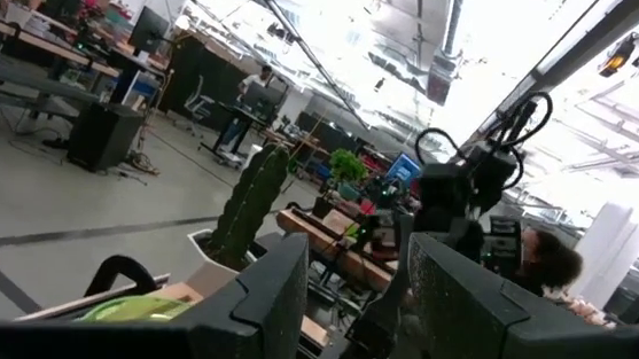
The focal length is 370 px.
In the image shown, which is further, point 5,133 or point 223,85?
point 223,85

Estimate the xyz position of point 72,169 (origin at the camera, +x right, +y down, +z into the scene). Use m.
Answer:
(-2.169, -0.090, 3.300)

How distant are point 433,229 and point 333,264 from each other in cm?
139.5

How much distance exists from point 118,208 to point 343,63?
3733 millimetres

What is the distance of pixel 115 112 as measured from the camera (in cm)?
336.1

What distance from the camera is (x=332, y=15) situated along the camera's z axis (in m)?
5.534

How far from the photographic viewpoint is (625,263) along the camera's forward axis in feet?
12.564

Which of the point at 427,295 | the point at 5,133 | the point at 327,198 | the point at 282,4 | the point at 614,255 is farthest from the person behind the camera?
the point at 282,4

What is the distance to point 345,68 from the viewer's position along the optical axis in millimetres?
5541

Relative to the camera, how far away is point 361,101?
18.164 ft

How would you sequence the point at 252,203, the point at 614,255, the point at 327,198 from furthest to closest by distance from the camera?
the point at 614,255
the point at 327,198
the point at 252,203

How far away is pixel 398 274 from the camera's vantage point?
2.444 ft

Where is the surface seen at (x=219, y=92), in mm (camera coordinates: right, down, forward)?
(-1512, -1321, 5690)

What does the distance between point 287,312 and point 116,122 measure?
378.9cm

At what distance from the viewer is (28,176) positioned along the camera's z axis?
2.826 metres

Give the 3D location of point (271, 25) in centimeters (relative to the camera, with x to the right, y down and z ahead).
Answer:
(-72.0, -230.5, 561.0)

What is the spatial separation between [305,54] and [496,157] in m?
5.434

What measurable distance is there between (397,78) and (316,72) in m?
1.215

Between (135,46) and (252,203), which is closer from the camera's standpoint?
(252,203)

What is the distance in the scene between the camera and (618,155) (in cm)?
411.3

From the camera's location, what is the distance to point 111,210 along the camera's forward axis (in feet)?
9.809

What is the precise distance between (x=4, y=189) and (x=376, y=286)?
254.4 cm

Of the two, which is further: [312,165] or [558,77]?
[312,165]
